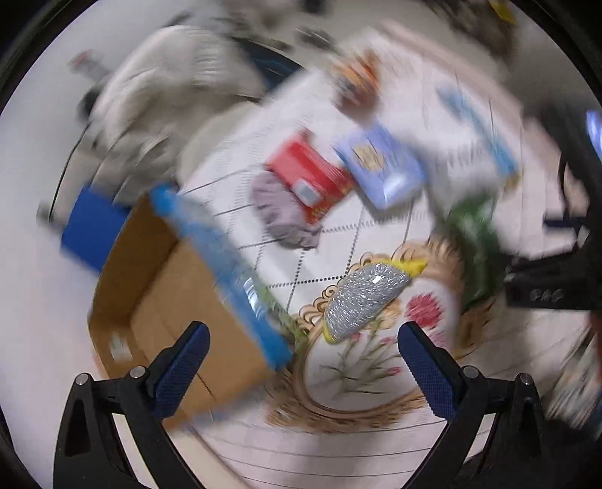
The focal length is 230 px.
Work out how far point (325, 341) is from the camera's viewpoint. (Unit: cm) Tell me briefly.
Point (325, 341) sits 25.8 centimetres from the camera.

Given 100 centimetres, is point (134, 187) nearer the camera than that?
Yes

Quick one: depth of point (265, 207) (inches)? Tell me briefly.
Relative to the camera, point (265, 207) sits at a depth of 11.4 inches.

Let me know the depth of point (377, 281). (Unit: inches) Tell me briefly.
Point (377, 281) is at a depth of 9.6 inches.

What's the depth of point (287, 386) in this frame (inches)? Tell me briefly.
The distance from the camera to point (287, 386) is 10.5 inches.

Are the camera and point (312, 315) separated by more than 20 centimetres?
Yes

